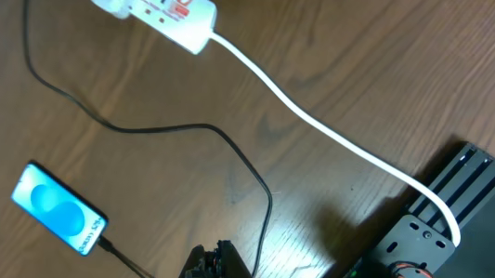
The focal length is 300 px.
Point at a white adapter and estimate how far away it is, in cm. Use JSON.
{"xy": [181, 16], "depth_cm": 37.8}
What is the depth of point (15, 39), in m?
0.452
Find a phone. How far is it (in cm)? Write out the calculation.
Position in the image: (43, 195)
Endpoints: (20, 178), (98, 238)
Size in pixels = sqrt((98 - 20)**2 + (238 - 178)**2) = 98 px
True size ~ 15.5 cm
Distance = focal length * true size / size in pixels = 300 * 15.5 / 98 = 47.4 cm
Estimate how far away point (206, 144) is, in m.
0.416
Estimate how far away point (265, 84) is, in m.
0.393
